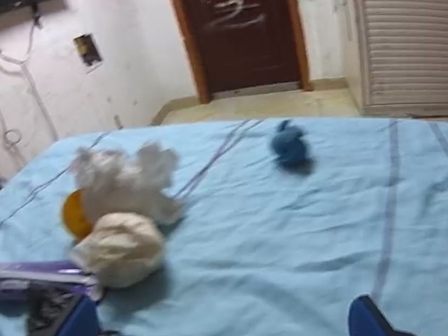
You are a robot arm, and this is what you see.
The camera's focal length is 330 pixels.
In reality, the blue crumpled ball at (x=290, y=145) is 2.9 cm wide.
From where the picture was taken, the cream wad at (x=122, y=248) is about 19.7 cm away.
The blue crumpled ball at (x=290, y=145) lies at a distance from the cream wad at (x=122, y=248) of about 15.7 cm.
